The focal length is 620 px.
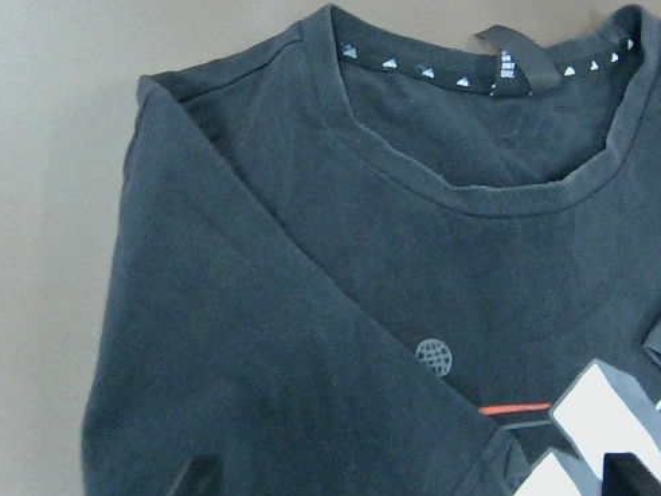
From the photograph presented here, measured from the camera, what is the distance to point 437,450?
259 mm

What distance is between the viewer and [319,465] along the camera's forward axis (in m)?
0.257

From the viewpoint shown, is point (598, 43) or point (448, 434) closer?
point (448, 434)

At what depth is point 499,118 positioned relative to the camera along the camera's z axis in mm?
331

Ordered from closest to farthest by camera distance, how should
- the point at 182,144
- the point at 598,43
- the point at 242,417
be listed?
the point at 242,417, the point at 182,144, the point at 598,43

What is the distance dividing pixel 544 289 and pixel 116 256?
196 mm

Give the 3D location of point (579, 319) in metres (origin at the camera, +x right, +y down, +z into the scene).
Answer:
(0.118, 0.034, 0.292)

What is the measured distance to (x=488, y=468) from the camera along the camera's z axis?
0.258 meters

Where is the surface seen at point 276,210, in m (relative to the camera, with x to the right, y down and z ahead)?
(-0.025, -0.018, 0.293)

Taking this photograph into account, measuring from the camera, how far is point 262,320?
0.273 metres

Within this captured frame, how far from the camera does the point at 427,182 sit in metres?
0.308

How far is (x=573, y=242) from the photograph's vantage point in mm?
306

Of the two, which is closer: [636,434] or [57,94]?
[636,434]

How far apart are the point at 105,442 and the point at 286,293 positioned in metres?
0.092

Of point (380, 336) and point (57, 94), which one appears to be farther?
point (57, 94)

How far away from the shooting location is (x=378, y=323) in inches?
11.00

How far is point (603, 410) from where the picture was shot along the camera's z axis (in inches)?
10.93

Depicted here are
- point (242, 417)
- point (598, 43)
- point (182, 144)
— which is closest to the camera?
point (242, 417)

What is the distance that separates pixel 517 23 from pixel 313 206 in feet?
0.610

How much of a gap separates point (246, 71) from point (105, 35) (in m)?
0.080

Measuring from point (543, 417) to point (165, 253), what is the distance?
180mm

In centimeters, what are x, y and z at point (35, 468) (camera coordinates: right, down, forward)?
(-11.1, 8.3, 24.1)

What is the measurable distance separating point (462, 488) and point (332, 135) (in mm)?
173
